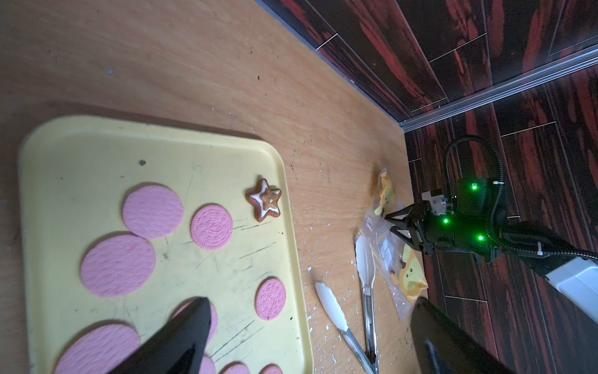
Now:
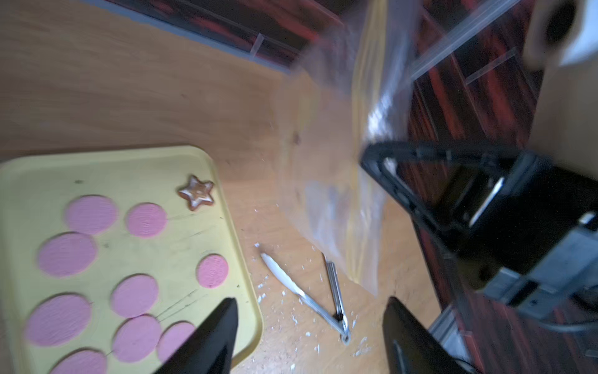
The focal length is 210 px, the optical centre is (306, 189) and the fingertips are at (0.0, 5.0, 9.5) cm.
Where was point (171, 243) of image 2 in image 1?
[234, 259]
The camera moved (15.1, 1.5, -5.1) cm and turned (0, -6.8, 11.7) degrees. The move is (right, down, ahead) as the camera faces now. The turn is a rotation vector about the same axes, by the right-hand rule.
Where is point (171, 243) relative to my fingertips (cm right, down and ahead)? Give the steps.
Same point in image 1: (234, 259)
Lens distortion: small
With the camera's turn undone = (234, 259) rotated by (0, 6.8, -11.7) degrees = (276, 267)
Shift in x = 276 − 171 = 105 px
Pixels from centre = 276 − 306 = -30 px
Depth = (focal length × move right − pixels from centre × move ahead) / shift = (210 × 15.1 − (-30) × (-5.1)) / 105 = (3171 − 153) / 105 = 3018 / 105 = 28.7 cm
Right of the camera ≈ -18.5 cm
Down from the camera ≈ 7.0 cm
Offset = (right, down, depth) − fingertips = (-18.5, 7.0, 28.7) − (0.0, 5.0, 9.5) = (-18.5, 2.0, 19.2) cm
Between the fingers? no
